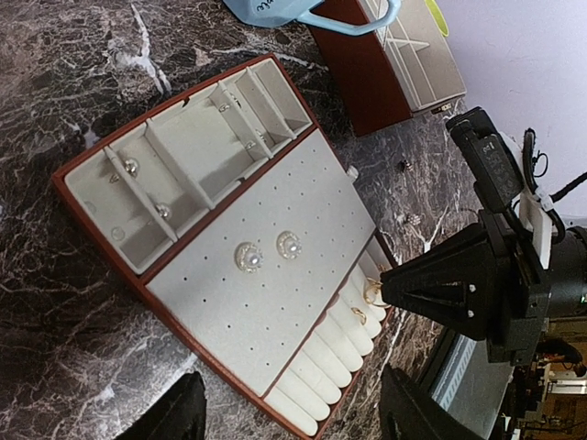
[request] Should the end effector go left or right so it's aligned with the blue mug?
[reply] Left.
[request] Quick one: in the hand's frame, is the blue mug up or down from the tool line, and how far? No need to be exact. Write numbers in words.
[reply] One hundred forty-four millimetres up.
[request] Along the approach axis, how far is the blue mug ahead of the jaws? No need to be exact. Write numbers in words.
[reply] One hundred sixty-seven millimetres.
